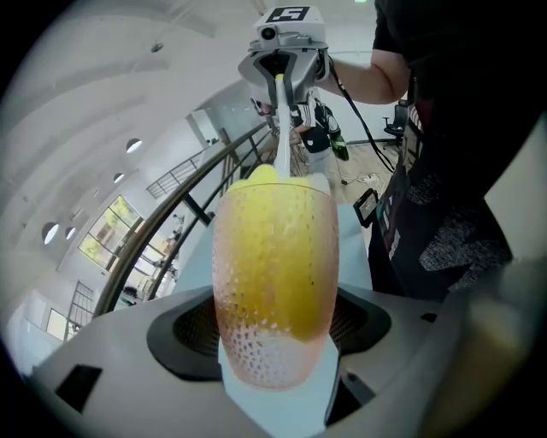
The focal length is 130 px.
Kindly provide the distance between the spot at pixel (205, 156) and the spot at pixel (261, 152). Measure in metres.

Around 1.76 meters.

Give the depth of the spot at pixel (251, 133) relative to the camera. Measure in metres.

Around 1.65 meters.

Which has more distance from the camera: the spot at pixel (173, 176) or the spot at pixel (205, 156)?

The spot at pixel (173, 176).

